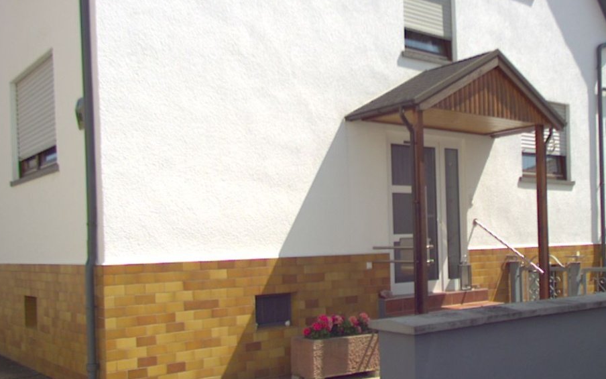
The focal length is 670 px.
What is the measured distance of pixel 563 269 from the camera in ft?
29.8

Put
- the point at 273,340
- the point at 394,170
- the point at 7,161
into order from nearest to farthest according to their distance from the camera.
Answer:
the point at 273,340
the point at 394,170
the point at 7,161

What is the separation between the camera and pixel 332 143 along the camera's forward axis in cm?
801

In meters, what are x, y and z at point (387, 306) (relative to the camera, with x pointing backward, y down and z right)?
(-8.14, 1.40, 1.05)

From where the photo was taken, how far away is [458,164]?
9377 mm

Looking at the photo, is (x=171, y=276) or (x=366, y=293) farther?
(x=366, y=293)

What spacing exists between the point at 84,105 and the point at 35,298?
3153 millimetres

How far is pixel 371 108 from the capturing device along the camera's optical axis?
8.06 m

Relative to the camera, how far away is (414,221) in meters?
8.91

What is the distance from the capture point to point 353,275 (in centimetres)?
799

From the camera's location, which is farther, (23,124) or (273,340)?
(23,124)

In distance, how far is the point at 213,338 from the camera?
6874 mm

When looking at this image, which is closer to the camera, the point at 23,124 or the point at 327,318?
the point at 327,318

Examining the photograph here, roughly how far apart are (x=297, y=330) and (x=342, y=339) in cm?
62

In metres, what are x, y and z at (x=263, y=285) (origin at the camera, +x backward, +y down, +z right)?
(-7.28, 1.01, -0.41)

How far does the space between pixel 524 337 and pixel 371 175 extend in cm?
282

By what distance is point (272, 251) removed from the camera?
7.43 m

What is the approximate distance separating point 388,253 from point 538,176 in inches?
140

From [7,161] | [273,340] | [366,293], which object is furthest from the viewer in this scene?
[7,161]

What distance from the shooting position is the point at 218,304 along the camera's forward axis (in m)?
6.99

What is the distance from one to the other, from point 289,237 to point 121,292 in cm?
198

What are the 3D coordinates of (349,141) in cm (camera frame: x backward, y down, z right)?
(-817, -55, 58)

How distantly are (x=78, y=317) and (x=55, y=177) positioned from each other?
1.62 m
